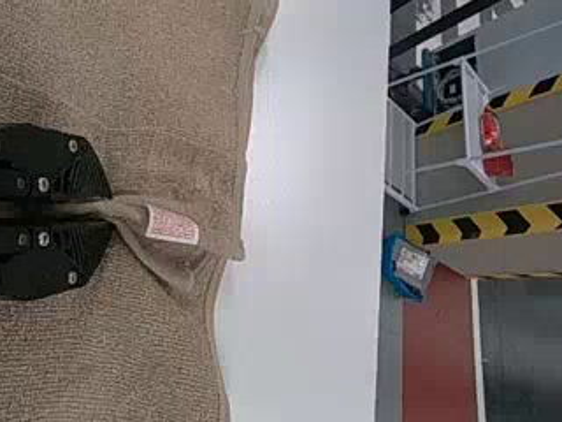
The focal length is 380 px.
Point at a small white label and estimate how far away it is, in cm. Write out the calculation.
Location: (171, 227)
Edges: (170, 241), (175, 214)
Span in the image = √((175 - 170)² + (241 - 214)²) = 27 px
True span ≈ 1.4 cm
Distance from the camera = focal length × true span / span in the image = 380 × 1.4 / 27 = 19.7 cm
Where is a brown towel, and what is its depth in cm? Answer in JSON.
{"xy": [123, 72], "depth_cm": 21.1}
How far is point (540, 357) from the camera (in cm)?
302.3
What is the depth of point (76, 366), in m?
0.173
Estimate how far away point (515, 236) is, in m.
1.700
